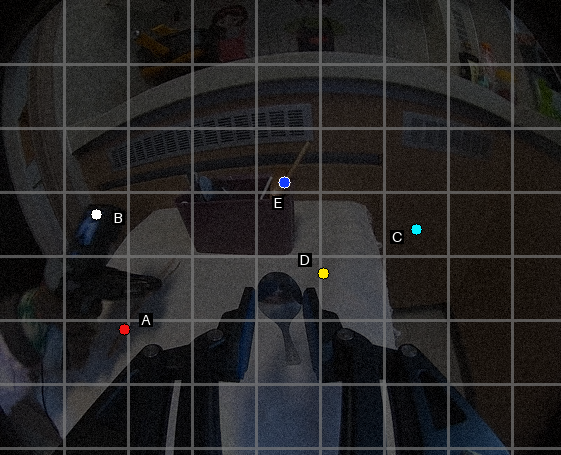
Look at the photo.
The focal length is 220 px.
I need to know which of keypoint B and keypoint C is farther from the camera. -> keypoint C
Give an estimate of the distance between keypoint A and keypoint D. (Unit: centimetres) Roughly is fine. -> 31
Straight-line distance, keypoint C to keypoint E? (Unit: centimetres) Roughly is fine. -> 39
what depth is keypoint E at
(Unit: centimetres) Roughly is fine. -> 32
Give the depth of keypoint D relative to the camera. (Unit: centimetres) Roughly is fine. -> 29
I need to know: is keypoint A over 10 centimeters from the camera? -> Yes
